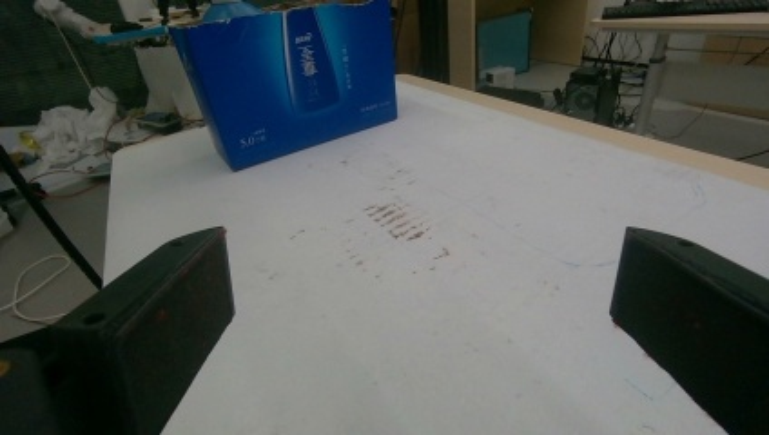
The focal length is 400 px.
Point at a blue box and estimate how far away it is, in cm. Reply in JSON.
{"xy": [289, 67], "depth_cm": 48.0}
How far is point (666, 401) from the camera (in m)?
0.20
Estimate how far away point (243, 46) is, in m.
0.44
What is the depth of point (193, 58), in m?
0.42
